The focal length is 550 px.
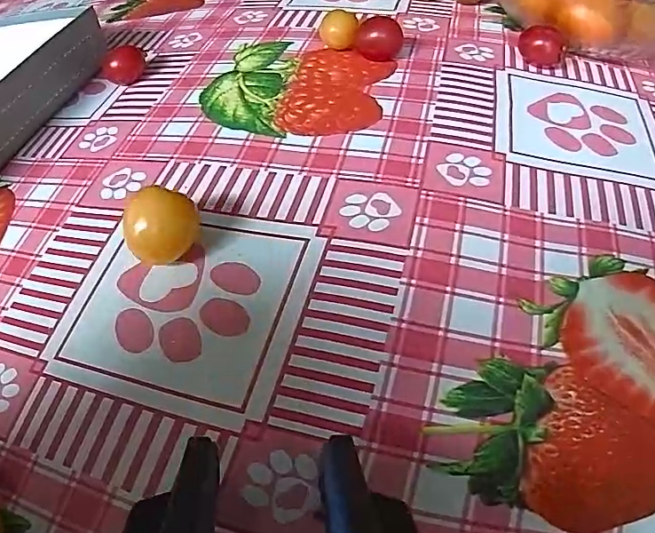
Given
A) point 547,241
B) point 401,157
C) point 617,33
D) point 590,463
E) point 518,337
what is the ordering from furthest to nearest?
point 617,33, point 401,157, point 547,241, point 518,337, point 590,463

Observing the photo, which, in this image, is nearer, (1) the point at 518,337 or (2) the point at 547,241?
(1) the point at 518,337

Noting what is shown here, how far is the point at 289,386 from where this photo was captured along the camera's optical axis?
14.0 centimetres

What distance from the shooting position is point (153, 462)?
5.02 inches

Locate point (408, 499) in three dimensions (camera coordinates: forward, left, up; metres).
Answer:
(0.118, -0.020, -0.054)

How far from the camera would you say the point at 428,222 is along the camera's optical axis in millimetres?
173

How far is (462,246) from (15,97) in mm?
203

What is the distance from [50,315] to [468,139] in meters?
0.163

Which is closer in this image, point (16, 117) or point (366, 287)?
point (366, 287)

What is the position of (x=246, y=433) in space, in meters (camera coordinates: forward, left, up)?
(0.132, 0.020, -0.042)

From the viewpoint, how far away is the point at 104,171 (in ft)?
0.681

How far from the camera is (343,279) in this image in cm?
16.1

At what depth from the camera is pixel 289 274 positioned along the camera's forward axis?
6.47 inches

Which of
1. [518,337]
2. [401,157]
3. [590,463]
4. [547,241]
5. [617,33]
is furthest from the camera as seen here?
[617,33]

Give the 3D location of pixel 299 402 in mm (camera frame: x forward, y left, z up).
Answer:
(137, 7, -35)

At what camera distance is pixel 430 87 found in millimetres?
226

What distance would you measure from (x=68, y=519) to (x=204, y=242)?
0.096 m

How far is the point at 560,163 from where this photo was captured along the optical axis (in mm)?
191

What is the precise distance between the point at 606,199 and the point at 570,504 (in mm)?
110

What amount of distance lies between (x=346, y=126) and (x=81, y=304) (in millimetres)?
120

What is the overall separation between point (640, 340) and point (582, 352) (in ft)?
0.067

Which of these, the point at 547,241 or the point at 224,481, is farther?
the point at 547,241

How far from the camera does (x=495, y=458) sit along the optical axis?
0.123 metres
